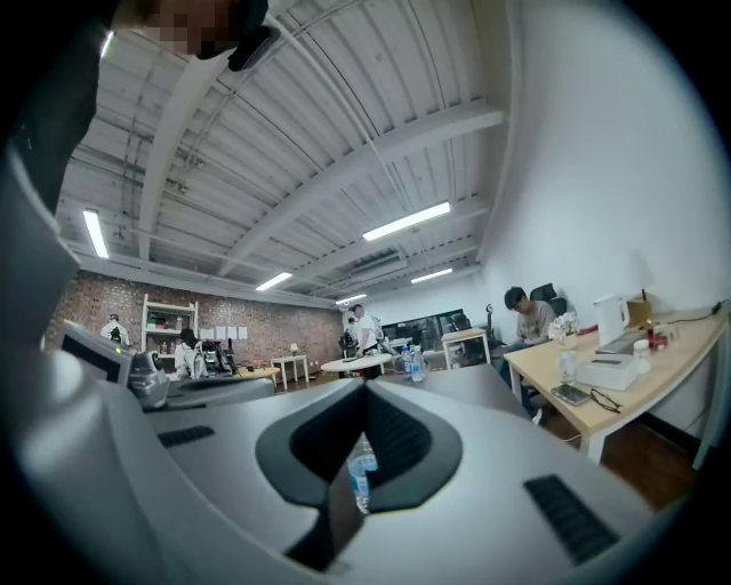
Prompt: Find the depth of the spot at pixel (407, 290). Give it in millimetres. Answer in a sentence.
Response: Seen from the camera, the spot at pixel (407, 290) lies at a depth of 5185 mm.

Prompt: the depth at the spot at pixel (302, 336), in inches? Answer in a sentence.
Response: The estimated depth of the spot at pixel (302, 336) from the camera is 212.8 in.

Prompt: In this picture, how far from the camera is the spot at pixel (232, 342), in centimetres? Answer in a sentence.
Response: Relative to the camera, the spot at pixel (232, 342) sits at a depth of 347.9 cm.

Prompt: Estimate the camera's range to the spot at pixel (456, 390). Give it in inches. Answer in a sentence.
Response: Along the camera's viewing axis, the spot at pixel (456, 390) is 27.6 in out.

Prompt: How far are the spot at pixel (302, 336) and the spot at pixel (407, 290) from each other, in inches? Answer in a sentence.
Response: The distance of the spot at pixel (302, 336) from the spot at pixel (407, 290) is about 146.3 in.

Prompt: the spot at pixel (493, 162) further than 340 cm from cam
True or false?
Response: False.

